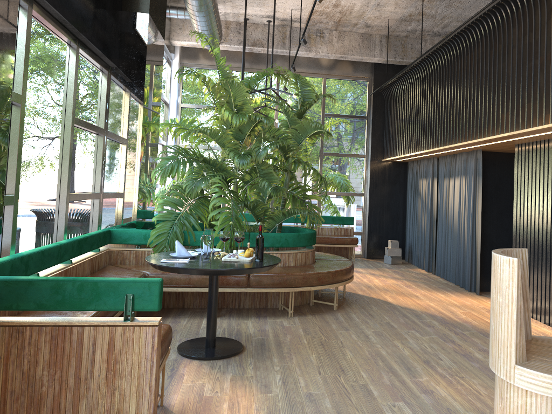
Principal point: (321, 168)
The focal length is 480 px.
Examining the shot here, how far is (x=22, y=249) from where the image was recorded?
359 centimetres

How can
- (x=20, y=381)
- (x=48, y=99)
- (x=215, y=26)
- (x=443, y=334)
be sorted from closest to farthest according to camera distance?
(x=20, y=381) → (x=48, y=99) → (x=443, y=334) → (x=215, y=26)

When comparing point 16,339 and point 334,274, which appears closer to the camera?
point 16,339

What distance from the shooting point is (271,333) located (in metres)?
4.47

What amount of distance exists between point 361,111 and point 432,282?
13.4ft

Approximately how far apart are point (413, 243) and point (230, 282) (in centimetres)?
516

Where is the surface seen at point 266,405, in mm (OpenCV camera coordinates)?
(-341, 1472, 2981)

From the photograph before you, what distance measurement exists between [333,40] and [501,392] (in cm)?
804

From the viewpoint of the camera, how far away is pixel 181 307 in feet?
17.2

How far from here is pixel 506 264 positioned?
189cm

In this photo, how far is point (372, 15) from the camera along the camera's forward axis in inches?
329

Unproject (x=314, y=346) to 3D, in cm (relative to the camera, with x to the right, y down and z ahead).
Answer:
(-6, 154, 413)

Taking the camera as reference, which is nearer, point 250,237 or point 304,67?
point 250,237

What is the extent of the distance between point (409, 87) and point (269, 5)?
2804 mm

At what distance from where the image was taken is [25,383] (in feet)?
7.75

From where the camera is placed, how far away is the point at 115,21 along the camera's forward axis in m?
5.14

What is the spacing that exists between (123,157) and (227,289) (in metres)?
1.90

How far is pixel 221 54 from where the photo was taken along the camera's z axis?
965 centimetres

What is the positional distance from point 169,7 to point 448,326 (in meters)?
6.33

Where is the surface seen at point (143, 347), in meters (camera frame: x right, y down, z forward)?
(-0.91, 0.92, 2.45)

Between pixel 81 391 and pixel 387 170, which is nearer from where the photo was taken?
pixel 81 391

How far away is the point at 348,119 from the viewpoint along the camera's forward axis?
10.1m

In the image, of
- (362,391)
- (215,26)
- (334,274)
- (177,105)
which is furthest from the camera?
(177,105)
